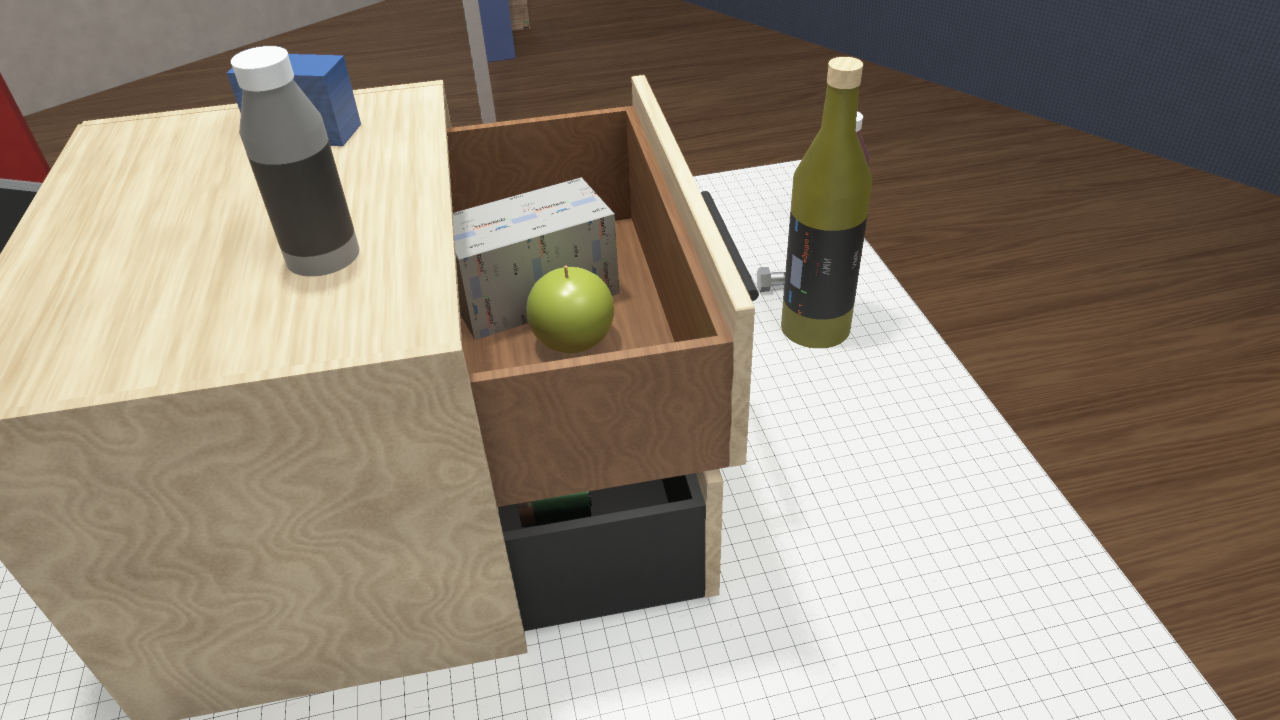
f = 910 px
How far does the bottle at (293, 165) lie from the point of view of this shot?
523 millimeters
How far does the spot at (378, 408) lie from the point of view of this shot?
528 millimeters
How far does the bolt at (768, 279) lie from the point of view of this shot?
1045 millimeters
